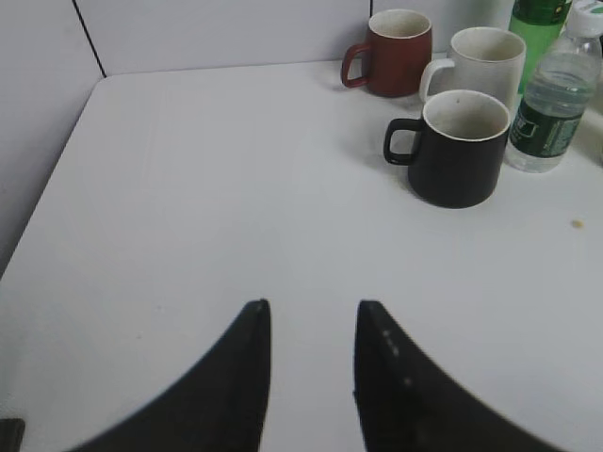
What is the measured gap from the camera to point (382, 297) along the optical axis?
1.315 feet

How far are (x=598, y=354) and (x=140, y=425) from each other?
0.389 metres

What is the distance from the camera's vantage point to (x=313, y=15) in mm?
643

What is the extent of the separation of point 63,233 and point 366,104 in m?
0.386

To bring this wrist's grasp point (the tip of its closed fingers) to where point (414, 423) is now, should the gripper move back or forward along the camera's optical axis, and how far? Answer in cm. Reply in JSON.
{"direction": "back", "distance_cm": 5.1}

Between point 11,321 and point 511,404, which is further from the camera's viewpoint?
point 11,321

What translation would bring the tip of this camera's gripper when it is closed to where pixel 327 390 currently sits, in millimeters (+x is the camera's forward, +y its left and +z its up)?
(228, -17, -99)

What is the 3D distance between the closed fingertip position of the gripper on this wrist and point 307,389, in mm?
250

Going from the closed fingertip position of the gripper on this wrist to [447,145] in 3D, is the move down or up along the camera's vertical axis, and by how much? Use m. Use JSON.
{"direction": "up", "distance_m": 0.095}

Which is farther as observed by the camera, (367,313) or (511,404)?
(511,404)

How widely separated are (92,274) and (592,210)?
18.97 inches

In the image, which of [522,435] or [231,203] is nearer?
[522,435]

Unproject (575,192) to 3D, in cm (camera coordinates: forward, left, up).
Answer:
(47.5, -27.8, 1.8)

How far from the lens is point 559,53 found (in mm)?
430

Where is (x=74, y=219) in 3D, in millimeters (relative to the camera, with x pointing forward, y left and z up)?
(485, 235, -10)

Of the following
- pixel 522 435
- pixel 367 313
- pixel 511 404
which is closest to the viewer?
pixel 522 435

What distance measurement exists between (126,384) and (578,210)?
1.435ft

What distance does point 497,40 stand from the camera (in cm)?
55.4

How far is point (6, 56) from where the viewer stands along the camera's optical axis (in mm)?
504

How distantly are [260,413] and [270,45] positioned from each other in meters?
0.634

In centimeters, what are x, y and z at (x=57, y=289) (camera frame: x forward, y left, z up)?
(42.6, 22.2, -7.2)

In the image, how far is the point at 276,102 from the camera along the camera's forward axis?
62.0 cm

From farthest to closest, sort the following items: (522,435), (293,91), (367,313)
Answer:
(293,91)
(367,313)
(522,435)

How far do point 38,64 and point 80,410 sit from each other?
410 millimetres

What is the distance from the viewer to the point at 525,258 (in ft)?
1.380

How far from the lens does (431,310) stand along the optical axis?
0.390 m

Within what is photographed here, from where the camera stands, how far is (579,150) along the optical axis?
51.8cm
